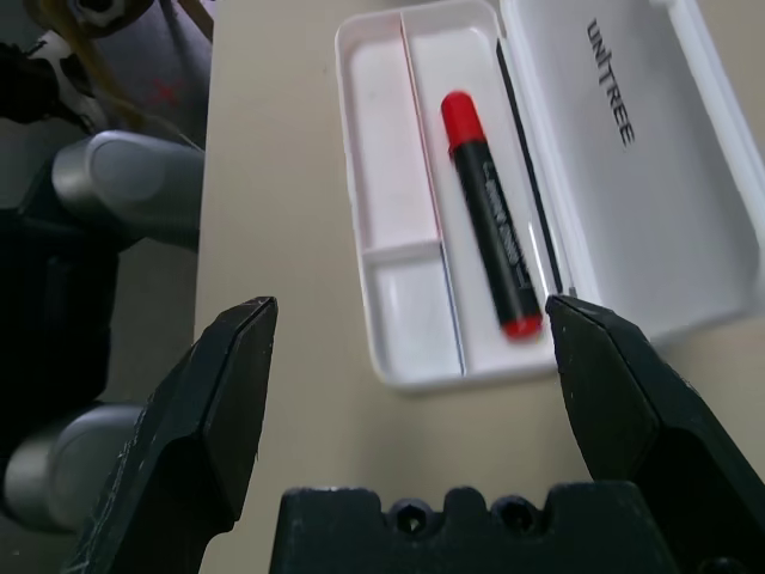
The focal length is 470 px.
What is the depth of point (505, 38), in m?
0.250
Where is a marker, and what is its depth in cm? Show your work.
Location: (514, 295)
Opposite edges: (472, 220), (508, 209)
Apparent size = sqrt((508 - 472)**2 + (220 - 209)**2) = 38 px
Physical size ~ 1.7 cm
Distance = focal length * physical size / apparent size = 470 * 1.7 / 38 = 21.0 cm
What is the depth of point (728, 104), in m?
0.125
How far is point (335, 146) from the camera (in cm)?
24.9
